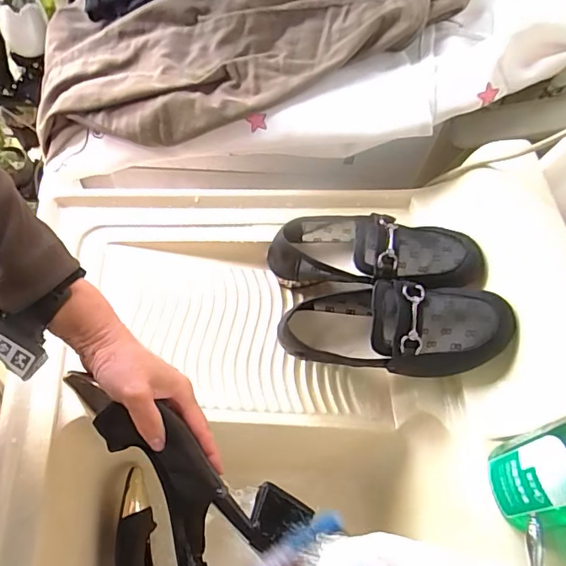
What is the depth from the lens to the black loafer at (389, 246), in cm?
55.2
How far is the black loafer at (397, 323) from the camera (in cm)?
50.0
